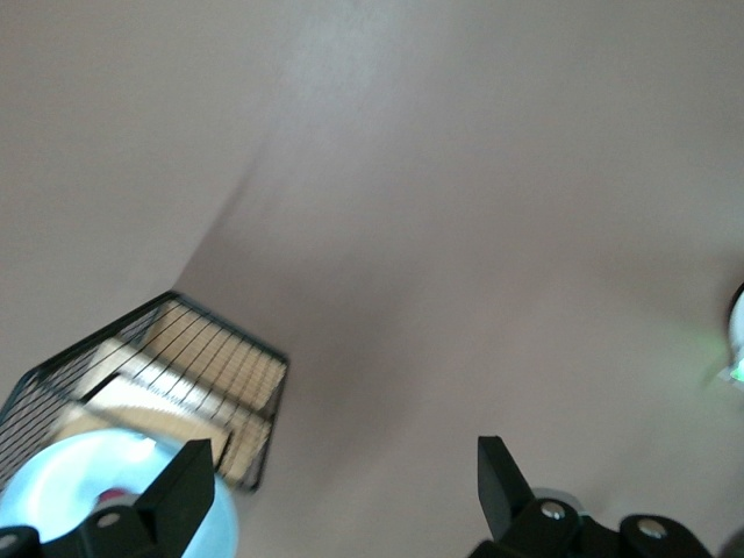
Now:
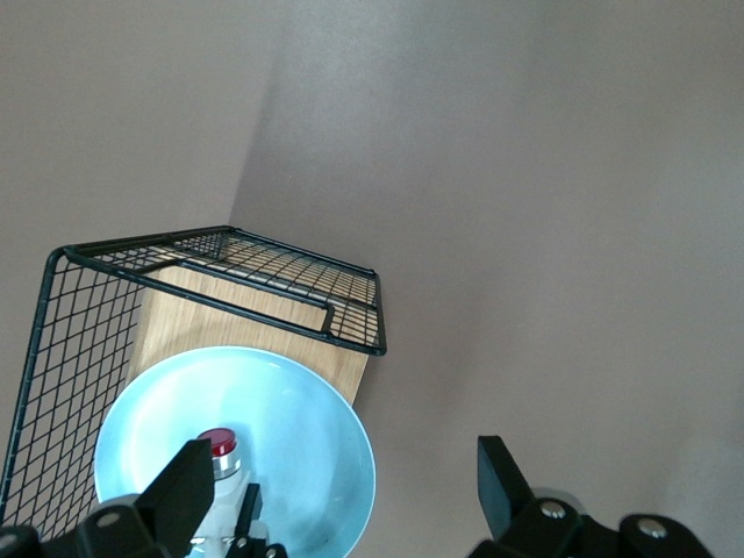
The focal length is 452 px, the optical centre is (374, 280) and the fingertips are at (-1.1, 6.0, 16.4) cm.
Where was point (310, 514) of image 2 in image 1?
out of view
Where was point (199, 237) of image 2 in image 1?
[143, 316]
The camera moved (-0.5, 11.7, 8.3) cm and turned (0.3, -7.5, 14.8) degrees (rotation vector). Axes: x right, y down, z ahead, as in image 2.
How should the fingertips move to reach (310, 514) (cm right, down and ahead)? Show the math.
Same point in image 1: out of view, so can't triangulate
Depth by eye: about 31.6 cm
Right of the camera = (x - centre x) * depth / focal length = (310 - 374) * 31.6 / 452 = -4.5 cm
Down from the camera = (y - centre y) * depth / focal length = (514 - 280) * 31.6 / 452 = 16.4 cm
From the fingertips = (right, down, depth) - fingertips = (-4.5, 16.4, 31.6) - (-1.1, 6.0, 16.4) = (-3.4, 10.4, 15.2) cm
If I closed now, would that point be between the fingertips? no
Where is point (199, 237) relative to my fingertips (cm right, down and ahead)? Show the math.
Same point in image 1: (143, 316)
Lens distortion: small
Without the rotation = (143, 316) rotated by (-0.3, 7.5, -14.8) degrees = (228, 364)
Shift in y = 364 - 237 = 127 px
Pixels from centre = 364 - 280 = 84 px
Depth = (focal length * move down - pixels from centre * move ahead) / shift = (452 * 11.7 - 84 * 8.3) / 127 = (5288.4 - 697.2) / 127 = 4591.2 / 127 = 36.2 cm
Right of the camera = (x - centre x) * depth / focal length = (199 - 374) * 36.2 / 452 = -14.0 cm
Down from the camera = (y - centre y) * depth / focal length = (237 - 280) * 36.2 / 452 = -3.4 cm
From the fingertips = (right, down, depth) - fingertips = (-14.0, -3.4, 36.2) - (-1.1, 6.0, 16.4) = (-12.9, -9.4, 19.8) cm
If I closed now, would that point be between the fingertips? no
